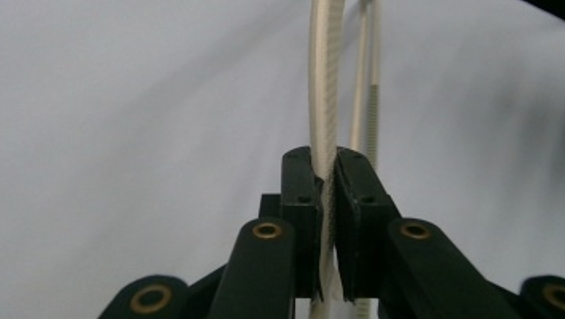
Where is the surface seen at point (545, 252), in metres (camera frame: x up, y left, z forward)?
(-0.053, -0.149, 0.194)

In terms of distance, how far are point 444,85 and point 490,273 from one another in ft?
0.454

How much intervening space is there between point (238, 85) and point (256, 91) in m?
0.012

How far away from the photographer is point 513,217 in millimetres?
203

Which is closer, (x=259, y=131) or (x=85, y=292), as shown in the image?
(x=85, y=292)

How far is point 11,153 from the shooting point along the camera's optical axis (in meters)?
0.171

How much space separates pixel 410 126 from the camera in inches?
8.98

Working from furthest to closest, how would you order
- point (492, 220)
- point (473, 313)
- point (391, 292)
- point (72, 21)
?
point (72, 21) → point (492, 220) → point (391, 292) → point (473, 313)

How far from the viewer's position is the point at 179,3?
0.832 feet

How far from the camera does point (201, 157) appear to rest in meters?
0.189

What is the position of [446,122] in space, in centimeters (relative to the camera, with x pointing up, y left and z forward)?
(2.6, -11.3, 23.6)

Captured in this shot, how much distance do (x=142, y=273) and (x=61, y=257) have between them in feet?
0.118

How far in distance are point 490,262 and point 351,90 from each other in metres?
0.131

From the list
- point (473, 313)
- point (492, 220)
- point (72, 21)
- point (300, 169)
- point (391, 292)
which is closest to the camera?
point (473, 313)

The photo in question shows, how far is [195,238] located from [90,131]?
84 millimetres

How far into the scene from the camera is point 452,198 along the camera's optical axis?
0.666 ft

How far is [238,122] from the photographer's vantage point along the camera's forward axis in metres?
0.206

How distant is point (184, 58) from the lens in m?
0.225

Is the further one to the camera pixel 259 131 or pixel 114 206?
pixel 259 131

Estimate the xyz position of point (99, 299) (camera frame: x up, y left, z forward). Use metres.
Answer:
(-0.058, 0.076, 0.145)

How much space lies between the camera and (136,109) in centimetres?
19.8

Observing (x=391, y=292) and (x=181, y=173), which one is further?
(x=181, y=173)

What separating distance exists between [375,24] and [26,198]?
25.8 cm
